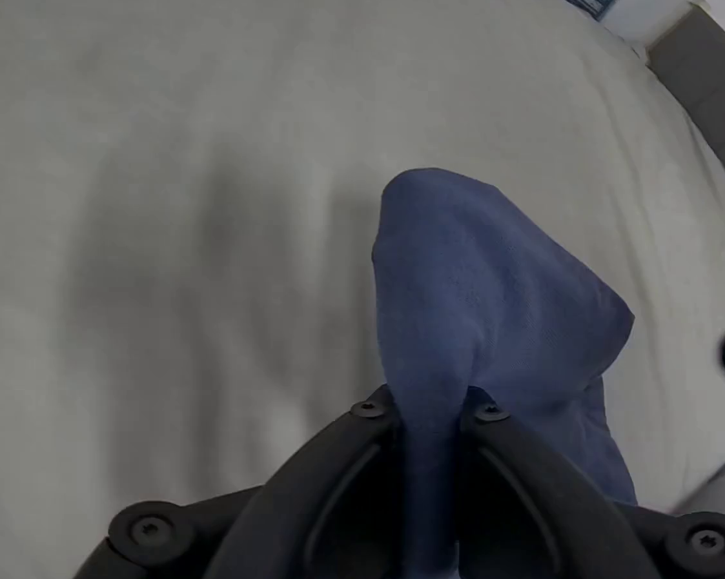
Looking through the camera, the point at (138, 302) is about 0.16 m away.
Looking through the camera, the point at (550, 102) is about 0.36 m away.
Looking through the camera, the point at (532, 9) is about 0.49 m away.
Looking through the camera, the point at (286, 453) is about 0.16 m away.
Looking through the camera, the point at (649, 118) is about 0.51 m away.
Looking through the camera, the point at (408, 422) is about 0.10 m away.
